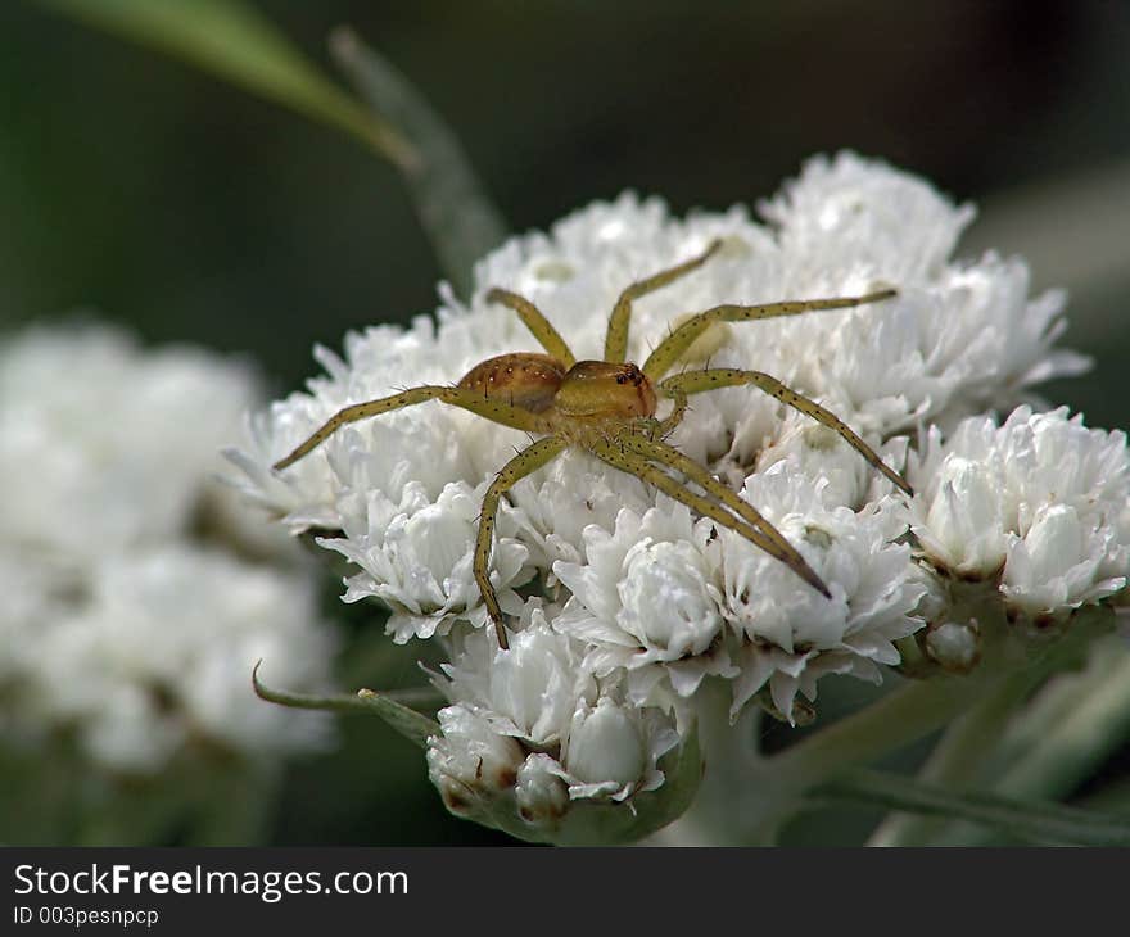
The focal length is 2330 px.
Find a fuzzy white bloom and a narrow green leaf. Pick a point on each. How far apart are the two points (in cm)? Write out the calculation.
Fuzzy white bloom: pixel (647, 546), depth ≈ 10.3 cm
Narrow green leaf: pixel (433, 167), depth ≈ 14.1 cm
Difference across the image ≈ 2.5 cm
Depth difference = 14.1 − 10.3 = 3.8 cm
Straight-line distance = √(difference across the image² + depth difference²) = √(2.5² + 3.8²) = 4.5 cm
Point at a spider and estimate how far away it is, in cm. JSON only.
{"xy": [618, 415], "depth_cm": 11.2}
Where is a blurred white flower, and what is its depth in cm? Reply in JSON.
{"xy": [179, 657], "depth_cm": 13.9}
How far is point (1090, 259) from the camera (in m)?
0.16
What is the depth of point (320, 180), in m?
0.19
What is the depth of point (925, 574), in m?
0.10
